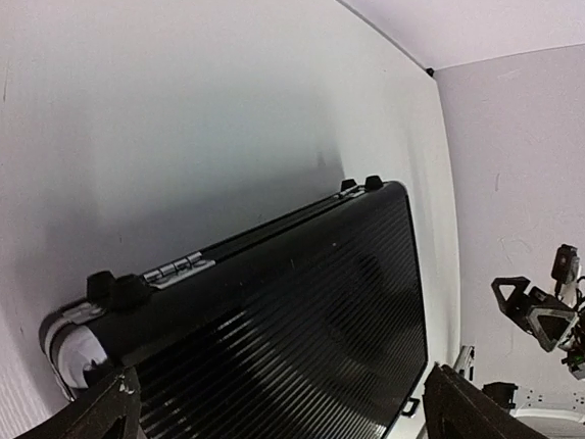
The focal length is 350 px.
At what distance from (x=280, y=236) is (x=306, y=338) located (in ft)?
0.187

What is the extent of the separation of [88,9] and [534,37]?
79.6 cm

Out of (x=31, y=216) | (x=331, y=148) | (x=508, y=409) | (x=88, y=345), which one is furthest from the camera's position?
(x=508, y=409)

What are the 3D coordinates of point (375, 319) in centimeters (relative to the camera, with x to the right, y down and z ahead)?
(6.1, 7.3, 24.4)

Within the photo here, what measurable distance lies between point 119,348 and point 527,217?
879mm

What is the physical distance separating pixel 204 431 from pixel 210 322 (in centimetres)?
4.9

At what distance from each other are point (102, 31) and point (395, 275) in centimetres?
27.5

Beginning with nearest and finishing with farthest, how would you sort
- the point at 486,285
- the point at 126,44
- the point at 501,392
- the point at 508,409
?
the point at 126,44
the point at 508,409
the point at 501,392
the point at 486,285

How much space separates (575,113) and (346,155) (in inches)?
26.70

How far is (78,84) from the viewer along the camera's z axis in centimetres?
14.6

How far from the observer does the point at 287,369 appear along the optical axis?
0.545 ft

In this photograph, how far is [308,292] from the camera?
18.4 centimetres

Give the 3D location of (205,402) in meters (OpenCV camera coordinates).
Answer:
(-0.035, 0.076, 0.127)

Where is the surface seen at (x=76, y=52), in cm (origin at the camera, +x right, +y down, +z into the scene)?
(-11.4, -8.8, 14.4)

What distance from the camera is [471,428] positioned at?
6.7cm

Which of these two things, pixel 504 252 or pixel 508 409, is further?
pixel 504 252

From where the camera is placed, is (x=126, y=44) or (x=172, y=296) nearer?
(x=172, y=296)

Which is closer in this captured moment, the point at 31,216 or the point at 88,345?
the point at 88,345

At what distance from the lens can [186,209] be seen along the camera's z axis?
19.9 centimetres

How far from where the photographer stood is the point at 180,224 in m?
0.195

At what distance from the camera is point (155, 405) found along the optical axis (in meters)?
0.110

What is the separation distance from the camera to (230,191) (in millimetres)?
227

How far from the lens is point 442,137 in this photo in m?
0.738
